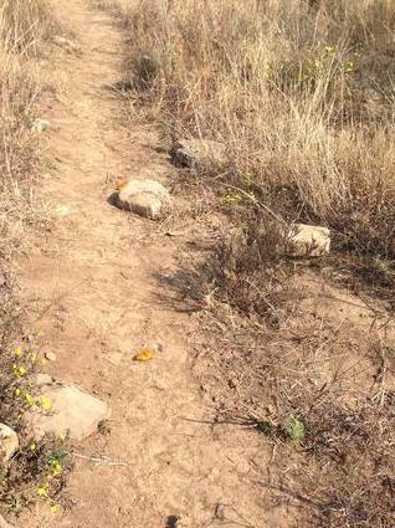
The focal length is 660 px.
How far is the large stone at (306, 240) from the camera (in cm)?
420.3
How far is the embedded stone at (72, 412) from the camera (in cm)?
302.0
